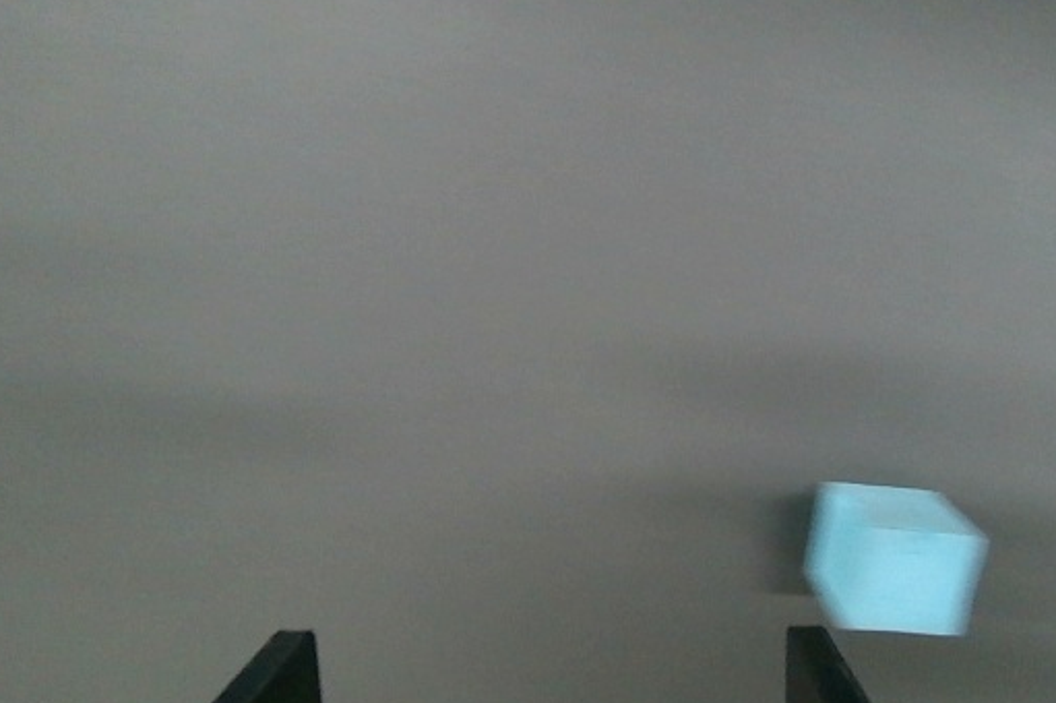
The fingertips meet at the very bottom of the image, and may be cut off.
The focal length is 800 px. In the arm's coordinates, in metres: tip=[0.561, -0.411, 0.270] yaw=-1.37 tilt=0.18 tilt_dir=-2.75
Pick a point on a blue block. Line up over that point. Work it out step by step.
Blue block: pixel (895, 559)
Spot straight below the gripper: (567, 361)
Gap right in the image ~ 0.164 m
Gap up in the image ~ -0.096 m
Image right, in the arm's axes = (cos(yaw), sin(yaw)) = (cos(-1.37), sin(-1.37)) = (0.199, -0.980)
Image up, in the arm's axes = (-sin(yaw), cos(yaw)) = (0.980, 0.199)
Move = gap right * image right + gap up * image up = 0.164 * (0.199, -0.980) + (-0.096) * (0.980, 0.199) = (-0.061, -0.180) m
New position = tip + move = (0.561, -0.411) + (-0.061, -0.180) = (0.500, -0.591) m
Length of the move = sqrt((-0.061)**2 + (-0.180)**2) = 0.190 m
Lined up to begin with (within 0.02 m)? 0.190 >= 0.02, so no
